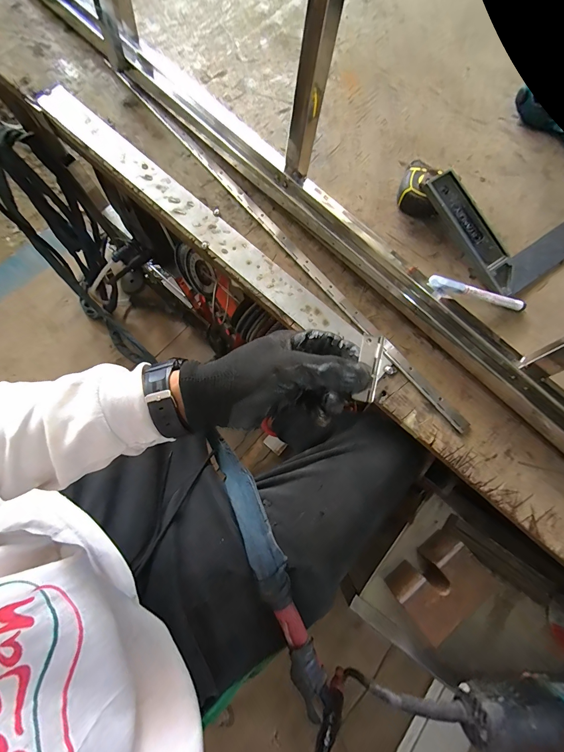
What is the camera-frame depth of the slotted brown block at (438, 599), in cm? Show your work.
Edge pixels: (407, 613), (472, 554)
Real size across the line of sight ≈ 11.4 cm
Size in the image = √((472 - 407)² + (613 - 554)²) = 88 px
Focal length ≈ 320 px
Depth = focal length × real size / size in the image = 320 × 11.4 / 88 = 41.5 cm
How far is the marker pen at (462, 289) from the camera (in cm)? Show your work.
Edge pixels: (427, 283), (522, 311)
Real size across the line of sight ≈ 12.8 cm
Size in the image = √((522 - 427)² + (311 - 283)²) = 99 px
Depth = focal length × real size / size in the image = 320 × 12.8 / 99 = 41.4 cm
